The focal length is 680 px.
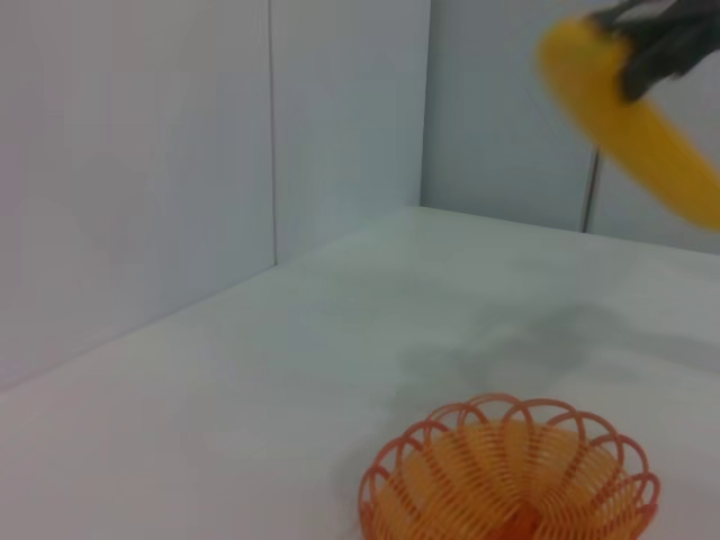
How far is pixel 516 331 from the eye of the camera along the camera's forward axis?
0.647 m

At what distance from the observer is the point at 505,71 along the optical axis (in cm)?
95.7

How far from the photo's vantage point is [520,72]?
3.111 ft

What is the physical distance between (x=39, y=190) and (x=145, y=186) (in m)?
0.100

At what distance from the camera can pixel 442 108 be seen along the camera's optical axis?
1015 millimetres

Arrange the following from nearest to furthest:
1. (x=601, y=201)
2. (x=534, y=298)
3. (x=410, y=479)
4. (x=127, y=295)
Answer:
(x=410, y=479) → (x=127, y=295) → (x=534, y=298) → (x=601, y=201)

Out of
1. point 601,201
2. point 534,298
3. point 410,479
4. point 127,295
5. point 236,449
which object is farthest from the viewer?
point 601,201

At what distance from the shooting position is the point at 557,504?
39.2 centimetres

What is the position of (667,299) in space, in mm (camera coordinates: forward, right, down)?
(731, 333, 29)

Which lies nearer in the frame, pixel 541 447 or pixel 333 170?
pixel 541 447

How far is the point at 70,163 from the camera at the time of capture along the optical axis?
20.45 inches

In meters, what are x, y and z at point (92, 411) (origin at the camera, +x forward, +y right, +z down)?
(0.503, -0.189, 0.101)

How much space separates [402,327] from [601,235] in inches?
17.51

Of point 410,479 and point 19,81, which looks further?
point 19,81

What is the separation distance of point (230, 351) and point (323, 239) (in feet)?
0.939

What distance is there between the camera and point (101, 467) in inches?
17.45

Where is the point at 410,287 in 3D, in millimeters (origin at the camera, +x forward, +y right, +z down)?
(746, 63, 16)

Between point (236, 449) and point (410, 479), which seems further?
point (236, 449)

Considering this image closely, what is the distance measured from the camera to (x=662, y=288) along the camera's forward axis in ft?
2.491

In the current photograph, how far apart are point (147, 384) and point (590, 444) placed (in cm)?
32.9

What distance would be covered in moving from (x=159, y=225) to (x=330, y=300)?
0.625 feet

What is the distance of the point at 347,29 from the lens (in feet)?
2.609

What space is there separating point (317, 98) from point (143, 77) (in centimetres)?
25.3
